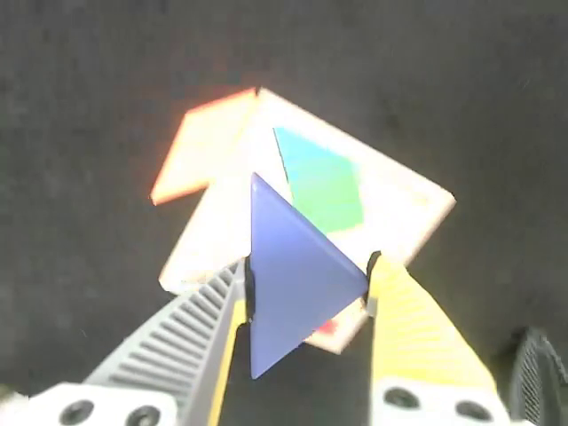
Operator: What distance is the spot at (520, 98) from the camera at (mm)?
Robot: Approximately 216mm.
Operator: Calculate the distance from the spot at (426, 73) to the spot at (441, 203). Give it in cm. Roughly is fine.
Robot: They're about 7cm apart.
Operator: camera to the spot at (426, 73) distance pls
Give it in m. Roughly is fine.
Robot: Maybe 0.21m.
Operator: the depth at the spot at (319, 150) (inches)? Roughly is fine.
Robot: 8in or so.
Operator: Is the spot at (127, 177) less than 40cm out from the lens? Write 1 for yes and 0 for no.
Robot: 1
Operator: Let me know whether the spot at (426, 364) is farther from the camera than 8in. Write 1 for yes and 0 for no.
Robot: 0
